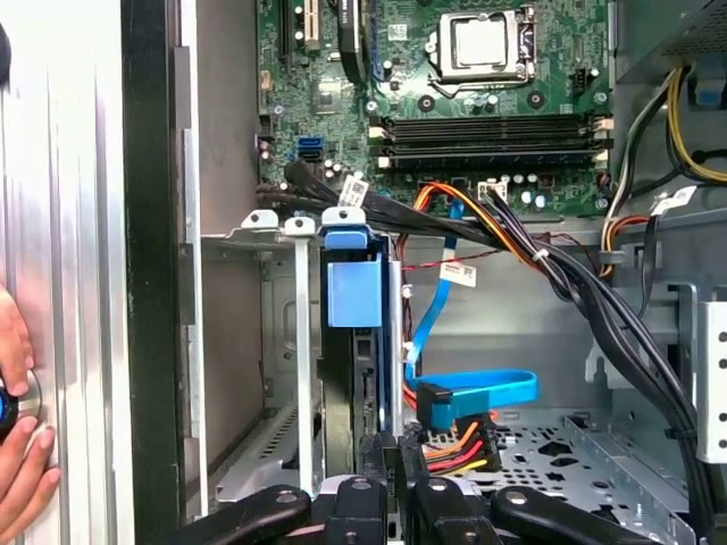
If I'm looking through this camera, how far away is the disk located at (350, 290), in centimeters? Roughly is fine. 18
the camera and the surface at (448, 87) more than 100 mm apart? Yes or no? Yes.
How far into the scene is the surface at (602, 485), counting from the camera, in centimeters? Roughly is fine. 23
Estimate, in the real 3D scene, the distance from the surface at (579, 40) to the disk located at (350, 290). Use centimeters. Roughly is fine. 26
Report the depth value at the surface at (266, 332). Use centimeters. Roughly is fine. 34
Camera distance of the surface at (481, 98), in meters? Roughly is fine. 0.31
